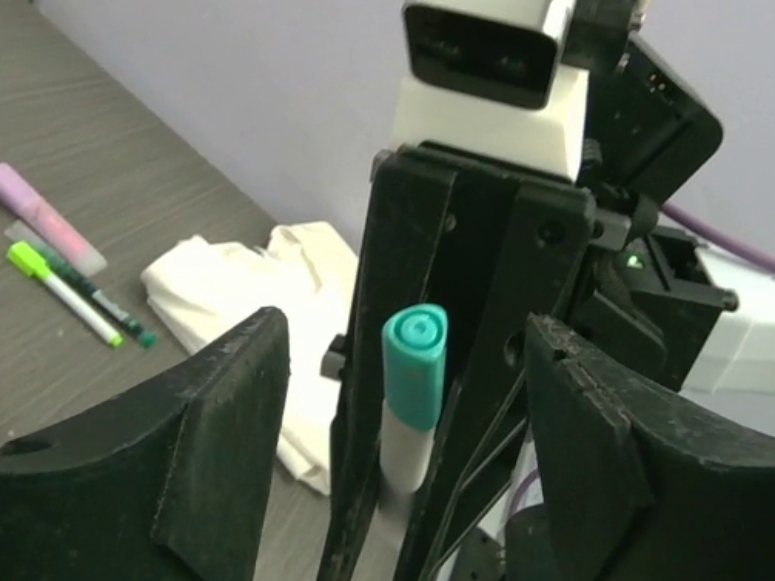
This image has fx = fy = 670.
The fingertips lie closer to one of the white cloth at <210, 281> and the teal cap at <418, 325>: the teal cap.
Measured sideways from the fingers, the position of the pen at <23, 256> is 11 inches to the left.
